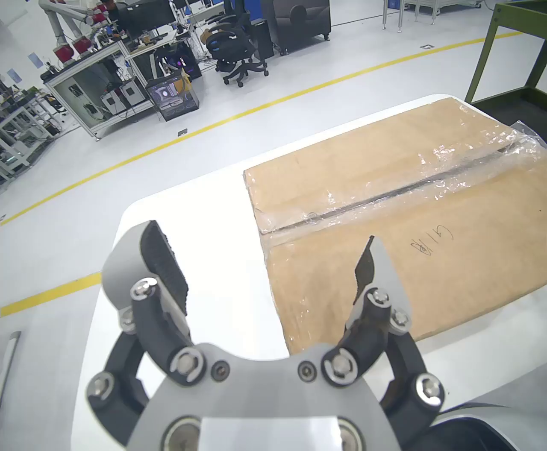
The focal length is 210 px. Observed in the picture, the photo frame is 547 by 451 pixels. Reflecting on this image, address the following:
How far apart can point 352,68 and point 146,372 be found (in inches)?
115.38

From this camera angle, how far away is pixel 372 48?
91.43 inches

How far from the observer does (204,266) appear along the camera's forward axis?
41.1 cm

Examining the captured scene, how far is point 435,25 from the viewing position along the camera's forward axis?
2414 mm

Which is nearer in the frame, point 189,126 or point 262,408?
point 262,408

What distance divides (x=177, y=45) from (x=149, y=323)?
4147mm

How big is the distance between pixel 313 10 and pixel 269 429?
3.88 m

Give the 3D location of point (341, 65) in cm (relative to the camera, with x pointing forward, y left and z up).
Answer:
(223.5, -86.1, 183.8)

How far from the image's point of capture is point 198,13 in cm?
358.2

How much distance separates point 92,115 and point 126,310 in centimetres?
375.6

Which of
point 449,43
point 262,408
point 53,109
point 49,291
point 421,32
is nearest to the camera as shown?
point 262,408

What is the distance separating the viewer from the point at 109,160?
2296 millimetres

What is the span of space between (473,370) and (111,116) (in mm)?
3862

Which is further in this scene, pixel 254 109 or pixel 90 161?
pixel 90 161

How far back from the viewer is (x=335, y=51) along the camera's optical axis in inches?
98.75

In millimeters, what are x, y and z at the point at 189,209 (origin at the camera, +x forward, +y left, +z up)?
(526, 196, 47)

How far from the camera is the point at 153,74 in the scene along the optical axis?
2.38 metres

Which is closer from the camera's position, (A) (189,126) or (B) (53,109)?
(A) (189,126)

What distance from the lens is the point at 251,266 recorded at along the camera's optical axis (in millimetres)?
383

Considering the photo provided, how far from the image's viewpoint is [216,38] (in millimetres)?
2511

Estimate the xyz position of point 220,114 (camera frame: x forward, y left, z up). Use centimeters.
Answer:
(223.8, 50.8, 125.7)

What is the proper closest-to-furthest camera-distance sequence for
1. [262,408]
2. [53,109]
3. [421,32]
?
[262,408] → [421,32] → [53,109]

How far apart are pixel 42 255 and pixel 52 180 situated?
1.48m
